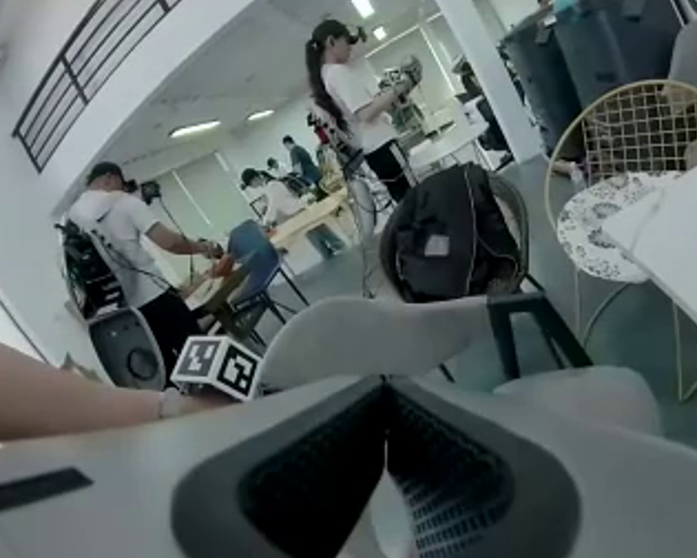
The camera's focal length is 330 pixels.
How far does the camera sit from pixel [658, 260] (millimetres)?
About 279 millimetres.
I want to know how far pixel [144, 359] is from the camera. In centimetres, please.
About 156.8 centimetres.
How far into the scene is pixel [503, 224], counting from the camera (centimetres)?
About 107.9 centimetres.
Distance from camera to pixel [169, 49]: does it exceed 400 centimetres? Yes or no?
No.
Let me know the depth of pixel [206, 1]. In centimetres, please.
About 227.5 centimetres.
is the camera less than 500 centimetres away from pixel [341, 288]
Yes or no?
Yes.
